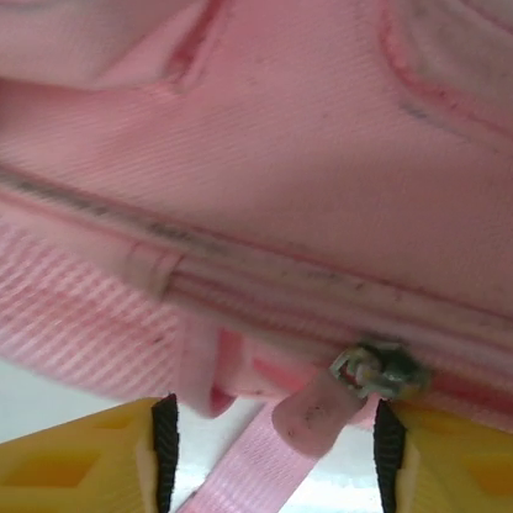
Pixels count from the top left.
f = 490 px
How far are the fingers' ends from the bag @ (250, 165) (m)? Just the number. 0.050
